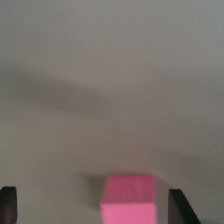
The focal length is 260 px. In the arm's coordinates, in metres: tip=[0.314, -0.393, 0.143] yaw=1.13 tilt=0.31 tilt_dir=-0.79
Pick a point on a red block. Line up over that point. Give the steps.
Red block: at (127, 209)
Spot straight below the gripper: (114, 109)
Offset right in the picture ≈ 0.019 m
Offset up in the picture ≈ -0.095 m
Picture right, in the arm's axes = (cos(yaw), sin(yaw)) = (cos(1.13), sin(1.13)) = (0.427, 0.904)
Picture up, in the arm's axes = (-sin(yaw), cos(yaw)) = (-0.904, 0.427)
Move = offset right × picture right + offset up × picture up = 0.019 × (0.427, 0.904) + (-0.095) × (-0.904, 0.427) = (0.094, -0.023) m
Target = tip + move = (0.314, -0.393) + (0.094, -0.023) = (0.408, -0.416) m
Length of the move = √(0.094² + (-0.023)²) = 0.097 m
Lined up to begin with (within 0.02 m)? 0.097 ≥ 0.02, so no
